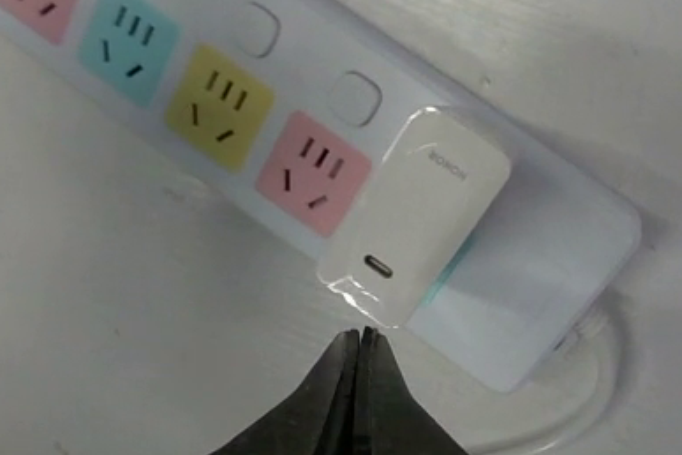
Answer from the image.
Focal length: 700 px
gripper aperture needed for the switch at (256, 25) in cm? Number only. 1.6
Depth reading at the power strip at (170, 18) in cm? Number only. 23.8
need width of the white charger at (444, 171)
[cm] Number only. 2.8
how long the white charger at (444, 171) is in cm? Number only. 5.6
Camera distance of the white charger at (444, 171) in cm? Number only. 16.9
